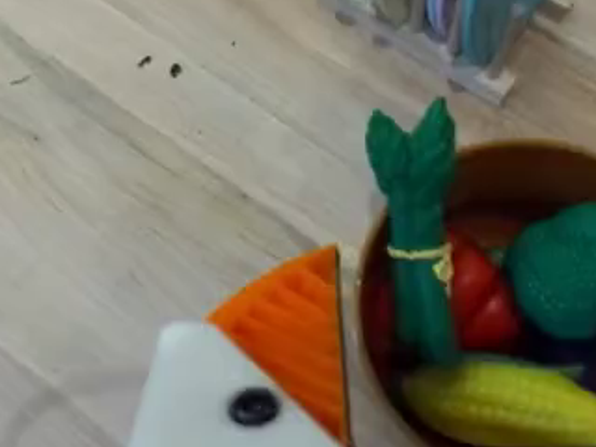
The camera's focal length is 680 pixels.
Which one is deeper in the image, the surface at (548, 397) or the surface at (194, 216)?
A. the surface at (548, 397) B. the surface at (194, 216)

B

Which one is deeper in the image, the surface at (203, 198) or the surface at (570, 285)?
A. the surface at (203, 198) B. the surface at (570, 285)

A

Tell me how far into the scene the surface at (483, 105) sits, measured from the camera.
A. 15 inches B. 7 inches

A

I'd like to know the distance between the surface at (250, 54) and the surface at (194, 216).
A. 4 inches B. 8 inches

A

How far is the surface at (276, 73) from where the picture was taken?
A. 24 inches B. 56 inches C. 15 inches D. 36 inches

C

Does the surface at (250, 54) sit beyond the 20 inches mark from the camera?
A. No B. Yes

A

